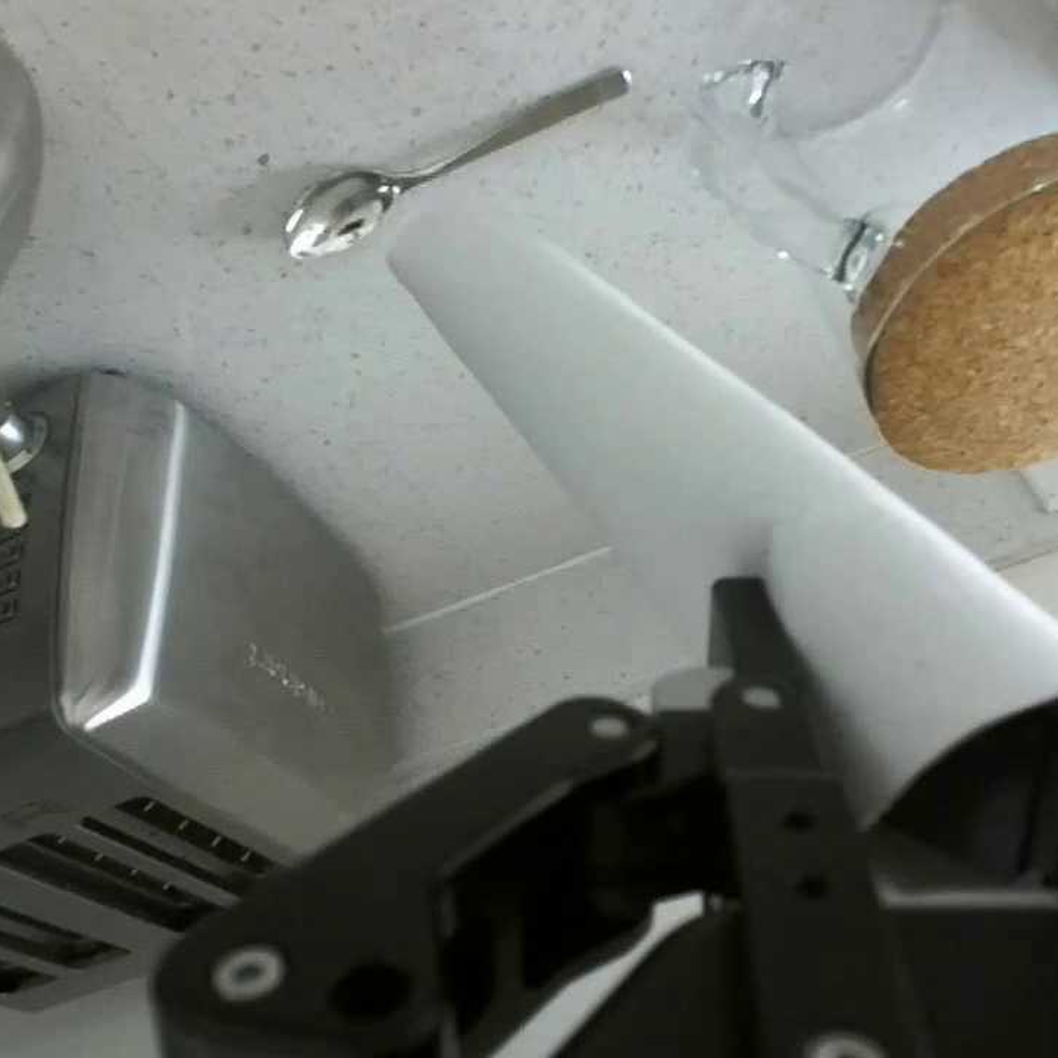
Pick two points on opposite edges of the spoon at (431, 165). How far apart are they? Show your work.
Real size ~ 15.9 cm
Edges: (287, 237), (625, 69)
Size in pixels = sqrt((625 - 287)**2 + (237 - 69)**2) = 377 px
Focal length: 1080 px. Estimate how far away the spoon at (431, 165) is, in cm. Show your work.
Depth = focal length * real size / size in pixels = 1080 * 15.9 / 377 = 45.5 cm
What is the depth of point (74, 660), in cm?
41.5
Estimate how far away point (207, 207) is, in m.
0.47
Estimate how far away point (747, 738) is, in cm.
11.4
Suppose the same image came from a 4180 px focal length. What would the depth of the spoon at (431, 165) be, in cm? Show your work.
Depth = focal length * real size / size in pixels = 4180 * 15.9 / 377 = 176.3 cm
